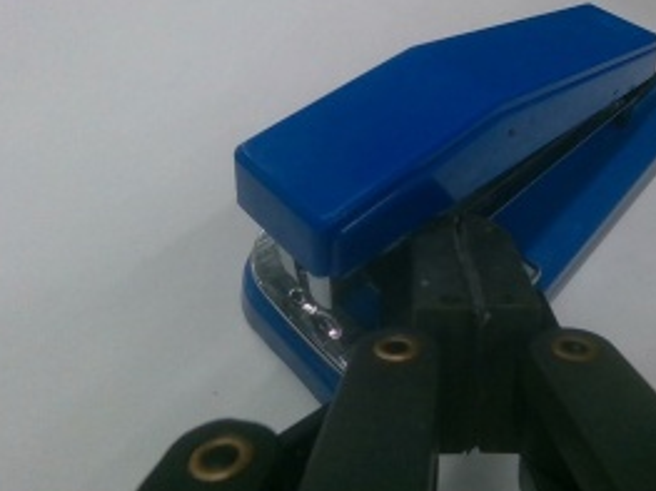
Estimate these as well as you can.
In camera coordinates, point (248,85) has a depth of 18.0 cm.
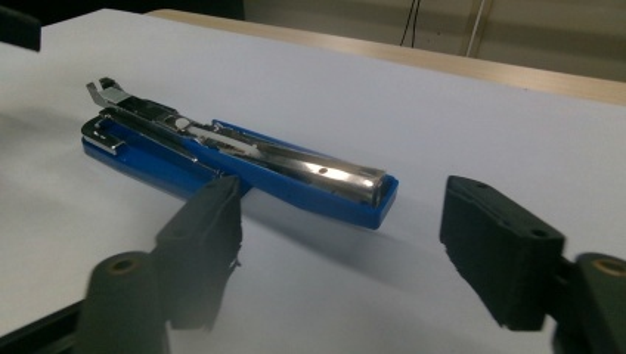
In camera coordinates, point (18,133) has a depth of 24.2 cm.
